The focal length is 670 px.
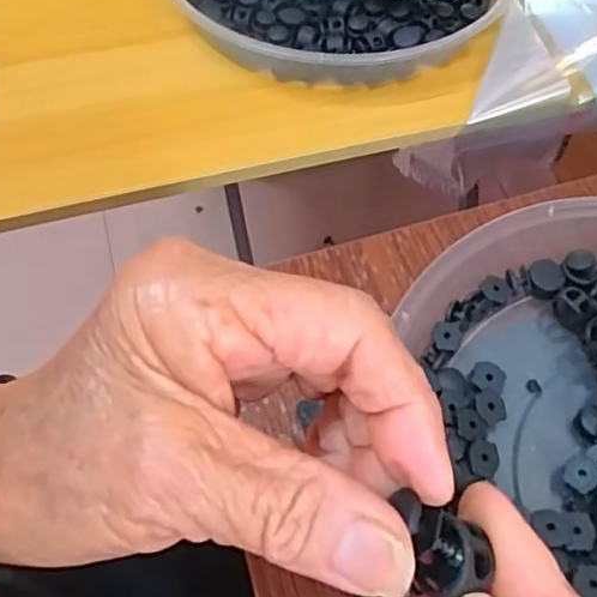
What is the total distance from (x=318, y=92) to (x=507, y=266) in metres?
0.16

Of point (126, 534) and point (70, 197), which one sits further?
point (70, 197)

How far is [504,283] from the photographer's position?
30.8 cm

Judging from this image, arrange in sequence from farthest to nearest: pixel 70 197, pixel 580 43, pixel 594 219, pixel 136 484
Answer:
pixel 580 43
pixel 70 197
pixel 594 219
pixel 136 484

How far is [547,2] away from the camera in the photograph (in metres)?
0.43

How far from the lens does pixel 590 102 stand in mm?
394

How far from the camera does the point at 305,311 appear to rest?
14.5 cm

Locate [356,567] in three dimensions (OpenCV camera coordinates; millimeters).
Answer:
(13, 56, 151)

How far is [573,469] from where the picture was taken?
272 millimetres

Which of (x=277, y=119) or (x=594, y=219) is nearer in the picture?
(x=594, y=219)

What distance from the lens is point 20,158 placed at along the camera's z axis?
36.8cm

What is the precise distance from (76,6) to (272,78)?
15.5cm

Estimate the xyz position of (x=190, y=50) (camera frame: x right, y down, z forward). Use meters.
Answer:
(-0.069, -0.157, 0.407)

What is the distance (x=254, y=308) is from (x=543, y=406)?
0.638ft

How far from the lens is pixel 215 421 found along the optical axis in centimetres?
14.8

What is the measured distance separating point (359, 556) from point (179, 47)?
34.6 cm

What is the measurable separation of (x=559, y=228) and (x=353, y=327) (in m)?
0.20

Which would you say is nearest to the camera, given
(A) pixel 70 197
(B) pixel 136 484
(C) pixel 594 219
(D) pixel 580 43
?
(B) pixel 136 484

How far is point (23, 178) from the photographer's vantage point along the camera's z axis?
36.2 centimetres

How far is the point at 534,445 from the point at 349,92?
222mm

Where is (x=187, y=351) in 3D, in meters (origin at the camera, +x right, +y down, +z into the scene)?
(-0.023, 0.010, 0.140)

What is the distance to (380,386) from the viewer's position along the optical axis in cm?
15.1

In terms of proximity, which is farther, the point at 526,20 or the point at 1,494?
the point at 526,20
